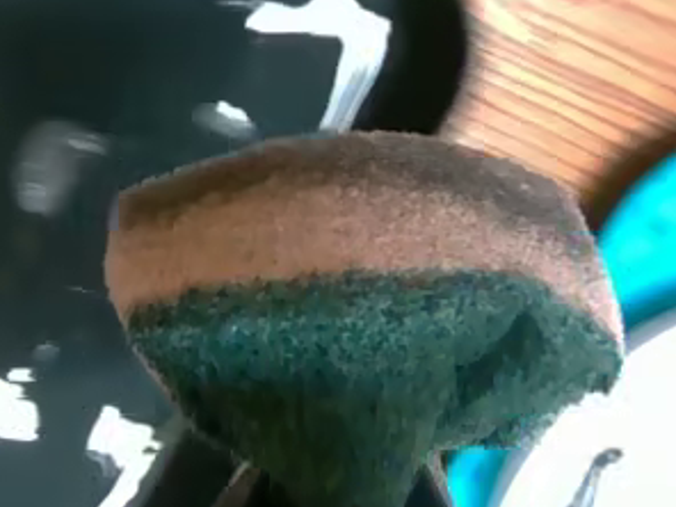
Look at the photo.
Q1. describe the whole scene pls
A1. A two-layer sponge, tan on one side and dark green on the other, fills the middle of the view and is squeezed in at the bottom edge. Behind it on the left is a glossy black surface with bright reflections. Wood grain shows at the top right, with something bright blue and something white below it.

Q2. the point at (668, 186) vs the green-and-tan sponge at (361, 318), which is further away
A2. the point at (668, 186)

Q3. What depth would a depth sensor at the camera report for the point at (304, 332) in centimeters?
A3. 7.2 centimetres

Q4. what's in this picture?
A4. A close-up of a tan and dark green sponge pinched at the bottom of the frame, above a shiny black surface, with wood and some blue and white items to the right.

Q5. What's the depth of the point at (19, 30) in this frame in centimeters?
A5. 16.6 centimetres

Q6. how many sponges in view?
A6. There is one sponge.

